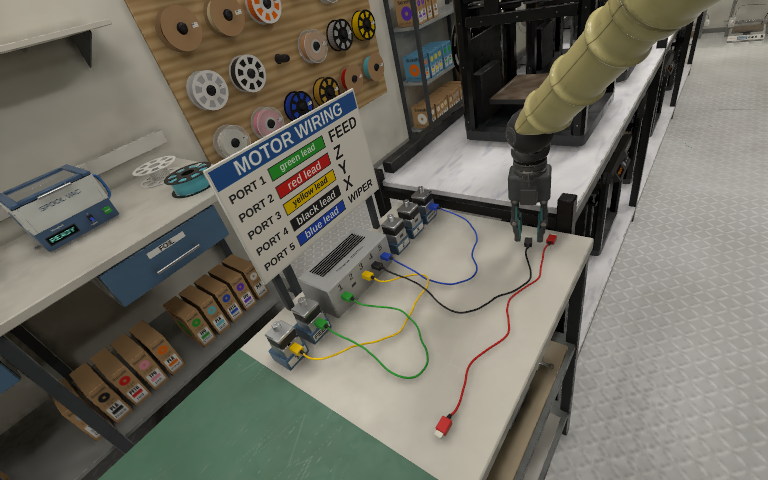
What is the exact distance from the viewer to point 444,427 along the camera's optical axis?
0.596 metres

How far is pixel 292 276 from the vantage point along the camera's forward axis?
79.32 inches

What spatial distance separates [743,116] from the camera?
2790 mm

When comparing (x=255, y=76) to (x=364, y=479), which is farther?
(x=255, y=76)

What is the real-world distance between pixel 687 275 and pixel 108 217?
2.530 metres

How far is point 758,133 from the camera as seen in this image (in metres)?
2.577

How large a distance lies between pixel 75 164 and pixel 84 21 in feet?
2.021

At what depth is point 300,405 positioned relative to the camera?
27.30 inches

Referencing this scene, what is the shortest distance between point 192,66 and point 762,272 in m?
2.898

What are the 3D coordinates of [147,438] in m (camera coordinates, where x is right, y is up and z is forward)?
(-0.432, -0.363, 0.708)

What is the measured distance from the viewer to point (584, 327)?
1.566 m

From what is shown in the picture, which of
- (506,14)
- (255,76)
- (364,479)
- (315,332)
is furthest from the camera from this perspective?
(255,76)

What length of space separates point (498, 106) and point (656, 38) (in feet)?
3.249

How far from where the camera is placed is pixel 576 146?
3.647 feet

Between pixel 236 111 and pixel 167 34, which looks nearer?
pixel 167 34

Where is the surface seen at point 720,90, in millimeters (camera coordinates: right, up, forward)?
(2775, 1233, 3194)

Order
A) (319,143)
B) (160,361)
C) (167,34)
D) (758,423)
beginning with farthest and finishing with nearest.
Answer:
1. (167,34)
2. (160,361)
3. (758,423)
4. (319,143)

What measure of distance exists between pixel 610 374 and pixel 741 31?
15.033 ft

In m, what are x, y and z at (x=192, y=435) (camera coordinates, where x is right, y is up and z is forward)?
(-0.342, -0.349, 0.692)

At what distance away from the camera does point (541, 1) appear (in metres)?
1.119

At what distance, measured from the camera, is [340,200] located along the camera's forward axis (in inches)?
37.19

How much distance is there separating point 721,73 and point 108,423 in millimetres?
5008

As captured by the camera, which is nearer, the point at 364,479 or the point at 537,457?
the point at 364,479
